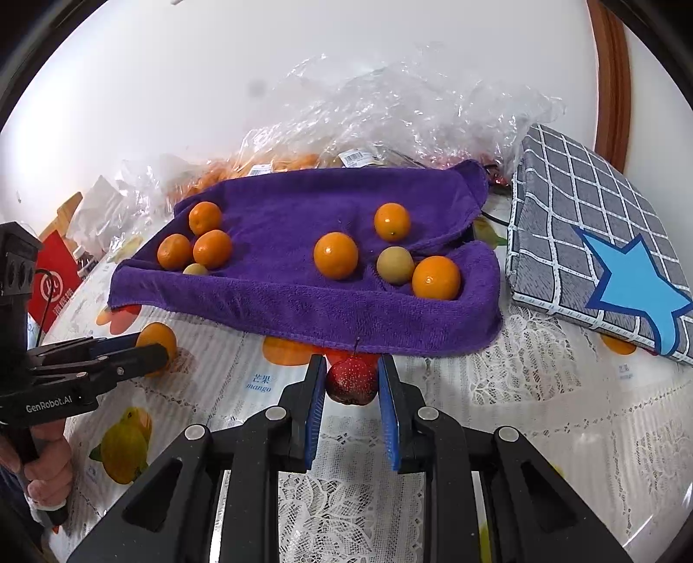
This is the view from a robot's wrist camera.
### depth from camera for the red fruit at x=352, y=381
The camera is 10.8 centimeters from the red fruit at x=352, y=381.

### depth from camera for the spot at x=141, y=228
The camera is 34.3 centimeters from the spot at x=141, y=228.

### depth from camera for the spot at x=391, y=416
The camera is 7.9 centimeters from the spot at x=391, y=416.

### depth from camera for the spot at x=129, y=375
The camera is 11.8 centimeters from the spot at x=129, y=375.

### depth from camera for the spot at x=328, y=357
The camera is 15.6 centimeters from the spot at x=328, y=357.

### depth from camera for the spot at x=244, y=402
The camera is 14.0 centimeters from the spot at x=244, y=402.

